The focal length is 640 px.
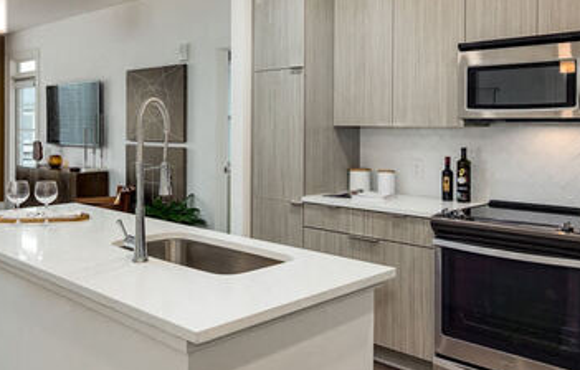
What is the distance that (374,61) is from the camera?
394 cm

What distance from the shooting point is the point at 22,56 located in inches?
338

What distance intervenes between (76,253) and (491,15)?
2450mm

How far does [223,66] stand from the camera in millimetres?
5590

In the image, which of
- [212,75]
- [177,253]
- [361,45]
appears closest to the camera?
[177,253]

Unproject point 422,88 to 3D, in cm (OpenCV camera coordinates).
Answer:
(74, -54, 373)

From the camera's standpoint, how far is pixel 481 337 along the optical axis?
316 centimetres

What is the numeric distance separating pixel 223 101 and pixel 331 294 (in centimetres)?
400

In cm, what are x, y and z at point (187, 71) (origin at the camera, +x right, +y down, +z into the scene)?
(-96, -105, 593)

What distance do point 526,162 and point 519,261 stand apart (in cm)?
85

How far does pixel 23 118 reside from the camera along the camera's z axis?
875 cm

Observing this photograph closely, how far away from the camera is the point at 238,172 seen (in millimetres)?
4324

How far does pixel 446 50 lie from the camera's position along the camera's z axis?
3617 mm

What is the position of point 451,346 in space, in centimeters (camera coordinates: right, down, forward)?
(81, 81, 327)

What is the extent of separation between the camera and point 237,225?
172 inches

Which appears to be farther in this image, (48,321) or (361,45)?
(361,45)

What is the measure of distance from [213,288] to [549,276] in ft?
5.79

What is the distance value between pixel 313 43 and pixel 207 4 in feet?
6.73

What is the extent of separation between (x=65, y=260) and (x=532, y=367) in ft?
6.98

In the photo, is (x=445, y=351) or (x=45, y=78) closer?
(x=445, y=351)

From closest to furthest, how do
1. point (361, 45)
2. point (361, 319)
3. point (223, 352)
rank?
1. point (223, 352)
2. point (361, 319)
3. point (361, 45)

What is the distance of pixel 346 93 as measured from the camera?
4085 mm
